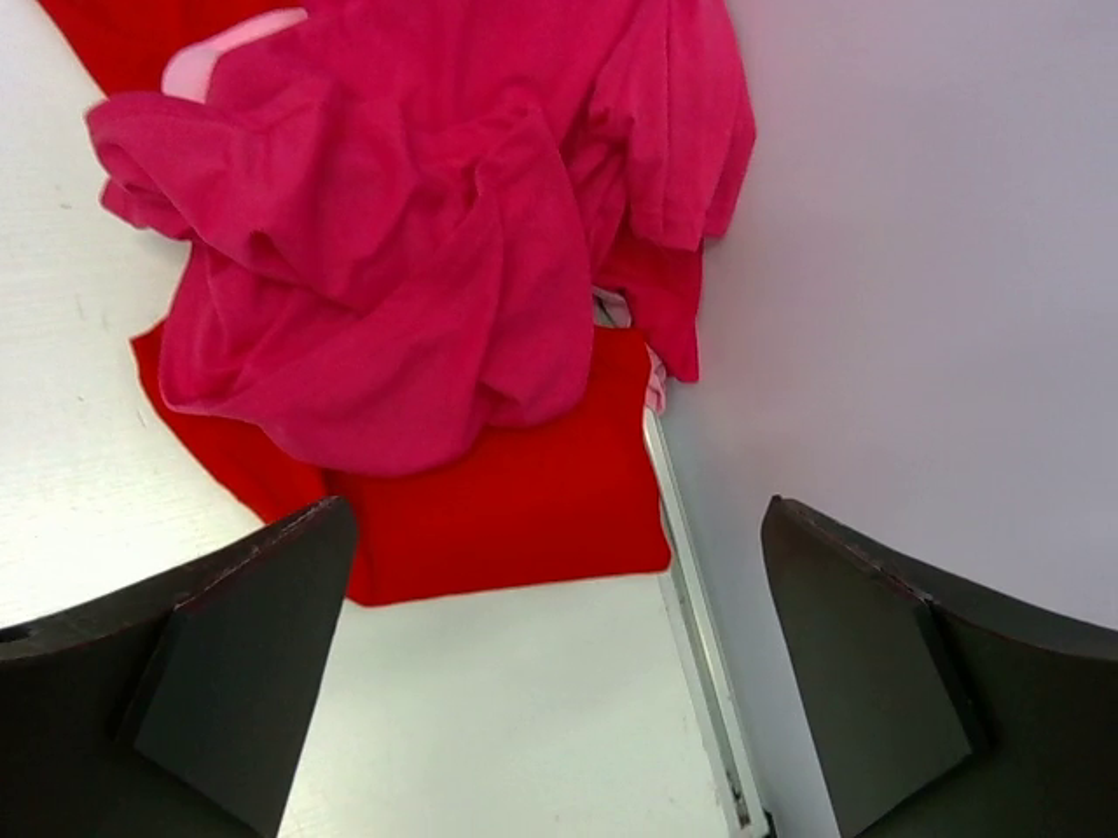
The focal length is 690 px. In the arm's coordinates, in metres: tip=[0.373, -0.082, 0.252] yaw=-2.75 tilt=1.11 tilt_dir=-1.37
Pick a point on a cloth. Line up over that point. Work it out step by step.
Cloth: at (386, 201)
Going straight down, the gripper lands at: (398, 546)
Gap right in the picture ≈ -0.023 m
Gap up in the picture ≈ 0.159 m
Picture right, in the arm's axes = (cos(yaw), sin(yaw)) = (cos(-2.75), sin(-2.75)) = (-0.924, -0.382)
Picture up, in the arm's axes = (-sin(yaw), cos(yaw)) = (0.382, -0.924)
Move = gap right × picture right + gap up × picture up = -0.023 × (-0.924, -0.382) + 0.159 × (0.382, -0.924) = (0.082, -0.138) m
Target = tip + move = (0.373, -0.082) + (0.082, -0.138) = (0.455, -0.220) m
Distance to move = √(0.082² + (-0.138)²) = 0.161 m
Already lined up (within 0.02 m)? 0.161 ≥ 0.02, so no
